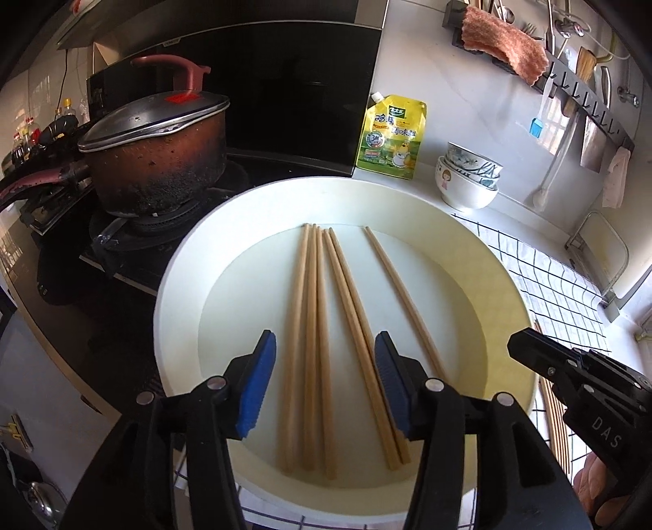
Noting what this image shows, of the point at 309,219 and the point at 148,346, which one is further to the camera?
the point at 309,219

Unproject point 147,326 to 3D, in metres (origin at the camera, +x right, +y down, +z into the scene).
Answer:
(-0.171, 0.051, 0.192)

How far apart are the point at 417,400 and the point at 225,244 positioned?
0.20m

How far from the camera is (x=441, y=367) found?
180mm

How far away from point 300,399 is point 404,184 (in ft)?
1.47

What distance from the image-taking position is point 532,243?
0.43 metres

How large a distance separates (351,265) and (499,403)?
196 mm

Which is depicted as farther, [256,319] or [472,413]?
[256,319]

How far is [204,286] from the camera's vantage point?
192 mm

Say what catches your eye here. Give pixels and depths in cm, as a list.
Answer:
- yellow seasoning pouch (391, 139): 44.6 cm
- metal lid (146, 117): 15.0 cm

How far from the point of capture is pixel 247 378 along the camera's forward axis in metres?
0.08

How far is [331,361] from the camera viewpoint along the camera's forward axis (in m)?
0.18

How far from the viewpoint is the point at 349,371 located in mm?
172

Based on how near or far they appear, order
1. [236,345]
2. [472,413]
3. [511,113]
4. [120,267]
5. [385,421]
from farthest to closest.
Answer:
[511,113] > [120,267] > [236,345] > [385,421] > [472,413]

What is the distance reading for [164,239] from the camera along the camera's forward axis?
229 mm

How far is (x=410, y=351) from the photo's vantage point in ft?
0.62

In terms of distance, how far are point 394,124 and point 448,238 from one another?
0.32m

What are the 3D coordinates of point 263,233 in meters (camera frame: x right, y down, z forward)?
(-0.065, -0.042, 0.252)
